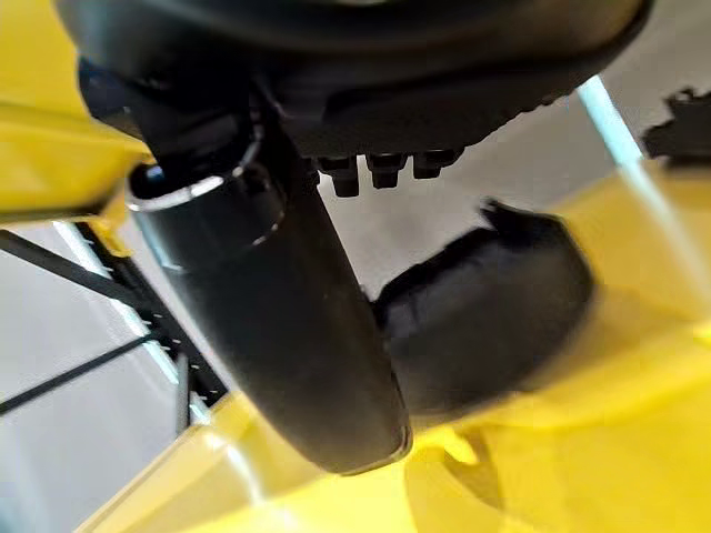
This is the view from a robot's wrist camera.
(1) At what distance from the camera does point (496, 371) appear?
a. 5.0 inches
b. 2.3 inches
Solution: a
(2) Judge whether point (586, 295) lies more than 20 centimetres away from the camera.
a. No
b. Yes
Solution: a
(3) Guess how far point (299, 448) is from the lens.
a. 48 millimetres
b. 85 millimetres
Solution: b
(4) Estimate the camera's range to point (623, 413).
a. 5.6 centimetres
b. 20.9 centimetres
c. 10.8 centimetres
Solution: c
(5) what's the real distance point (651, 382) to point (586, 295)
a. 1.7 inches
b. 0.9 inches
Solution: a
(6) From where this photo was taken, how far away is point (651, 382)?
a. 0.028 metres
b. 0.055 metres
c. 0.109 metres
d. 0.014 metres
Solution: c
